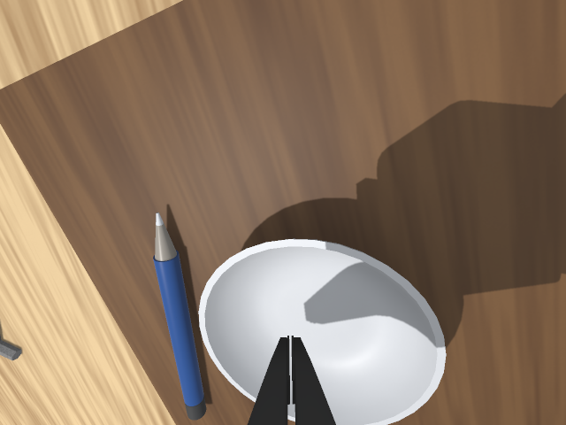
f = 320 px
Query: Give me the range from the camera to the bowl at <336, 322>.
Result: The depth is 5.9 inches.
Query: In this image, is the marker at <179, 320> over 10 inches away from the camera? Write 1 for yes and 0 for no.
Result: 0
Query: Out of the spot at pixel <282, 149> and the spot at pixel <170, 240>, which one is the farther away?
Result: The spot at pixel <170, 240>, I'd say.
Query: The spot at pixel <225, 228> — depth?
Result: It's 5.9 inches away.
